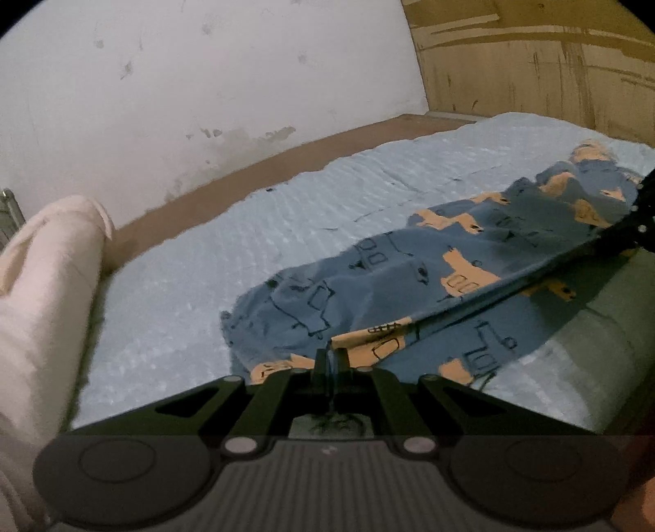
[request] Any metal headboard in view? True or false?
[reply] false
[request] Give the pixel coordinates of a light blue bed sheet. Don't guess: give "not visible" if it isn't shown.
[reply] (246, 229)
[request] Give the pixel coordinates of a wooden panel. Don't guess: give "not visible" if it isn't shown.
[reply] (532, 70)
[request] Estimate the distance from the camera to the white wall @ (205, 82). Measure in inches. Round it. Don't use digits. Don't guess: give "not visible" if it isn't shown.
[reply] forty-one inches
